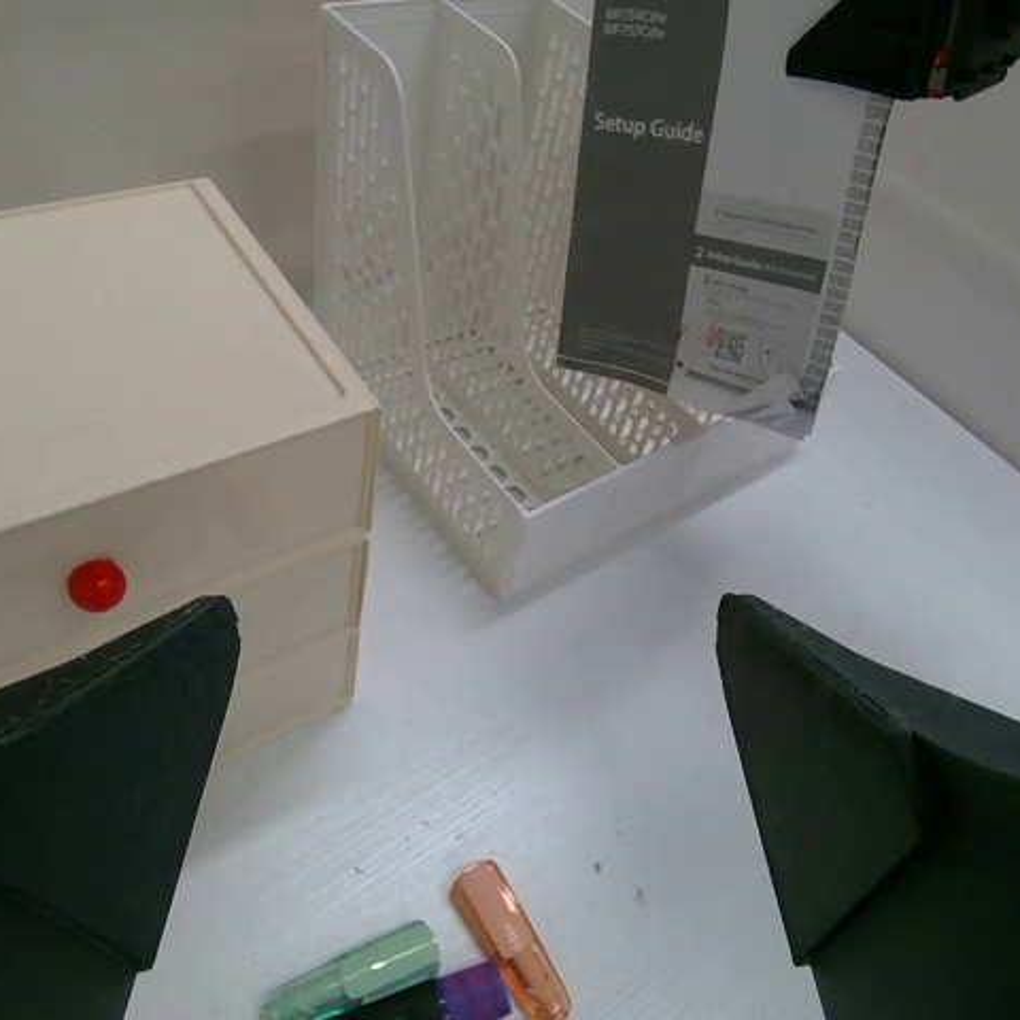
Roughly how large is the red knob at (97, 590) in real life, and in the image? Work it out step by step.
Real span ≈ 1.9 cm
Edges: (97, 557), (97, 613)
Span in pixels = 613 − 557 = 56 px
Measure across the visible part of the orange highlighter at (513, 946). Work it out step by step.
Real span ≈ 2.6 cm
Edges: (491, 960), (536, 932)
Span in pixels = √((536 − 491)² + (960 − 932)²) = 53 px
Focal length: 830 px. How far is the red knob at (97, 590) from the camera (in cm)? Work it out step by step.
Distance from the camera = focal length × real span / span in pixels = 830 × 1.9 / 56 = 28.2 cm
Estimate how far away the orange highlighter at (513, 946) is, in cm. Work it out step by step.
Distance from the camera = focal length × real span / span in pixels = 830 × 2.6 / 53 = 40.7 cm
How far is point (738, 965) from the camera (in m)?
0.441
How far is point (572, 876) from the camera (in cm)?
45.5
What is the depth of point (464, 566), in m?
0.575
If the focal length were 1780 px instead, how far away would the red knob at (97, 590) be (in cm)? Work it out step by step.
Distance from the camera = focal length × real span / span in pixels = 1780 × 1.9 / 56 = 60.4 cm
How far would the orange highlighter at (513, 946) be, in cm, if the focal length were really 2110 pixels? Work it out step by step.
Distance from the camera = focal length × real span / span in pixels = 2110 × 2.6 / 53 = 103.5 cm
